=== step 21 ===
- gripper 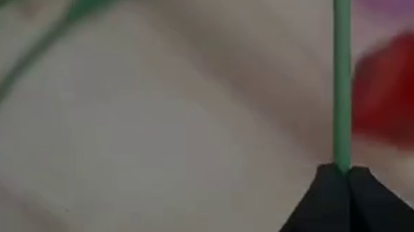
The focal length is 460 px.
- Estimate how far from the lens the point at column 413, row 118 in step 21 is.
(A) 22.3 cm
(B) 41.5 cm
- A
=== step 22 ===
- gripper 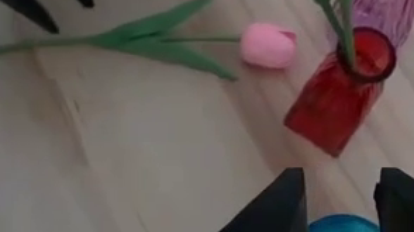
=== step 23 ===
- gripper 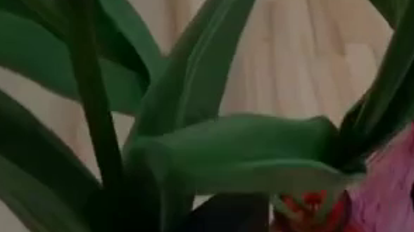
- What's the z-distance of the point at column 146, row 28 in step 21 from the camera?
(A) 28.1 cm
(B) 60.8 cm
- A
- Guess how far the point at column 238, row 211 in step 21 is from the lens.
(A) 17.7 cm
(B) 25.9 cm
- B
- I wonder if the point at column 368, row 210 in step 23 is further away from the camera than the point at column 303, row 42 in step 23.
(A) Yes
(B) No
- B
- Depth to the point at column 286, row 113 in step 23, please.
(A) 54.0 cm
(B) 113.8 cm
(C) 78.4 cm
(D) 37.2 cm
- D
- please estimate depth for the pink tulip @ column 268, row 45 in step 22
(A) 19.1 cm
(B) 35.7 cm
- B
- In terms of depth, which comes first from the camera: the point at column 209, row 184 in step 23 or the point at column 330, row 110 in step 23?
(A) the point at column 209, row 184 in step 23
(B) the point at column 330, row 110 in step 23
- A
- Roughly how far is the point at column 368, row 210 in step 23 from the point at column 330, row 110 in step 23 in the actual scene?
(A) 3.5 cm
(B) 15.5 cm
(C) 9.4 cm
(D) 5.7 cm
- C
